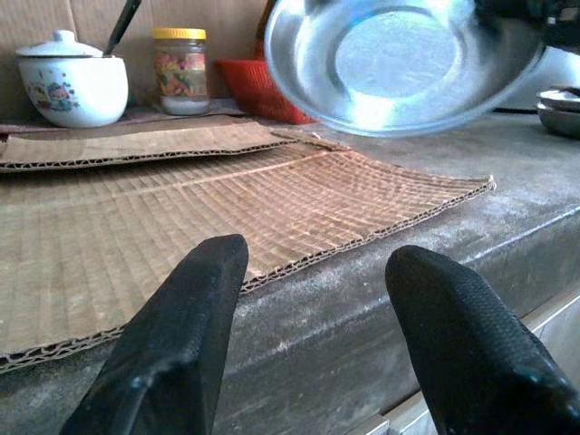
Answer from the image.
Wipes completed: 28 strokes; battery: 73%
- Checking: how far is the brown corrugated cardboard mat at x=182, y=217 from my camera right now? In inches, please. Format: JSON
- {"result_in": 8.1}
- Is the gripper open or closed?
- The gripper is open.
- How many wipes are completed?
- 28 strokes have been completed.
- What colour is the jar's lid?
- Yellow.
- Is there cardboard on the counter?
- Yes, there is.
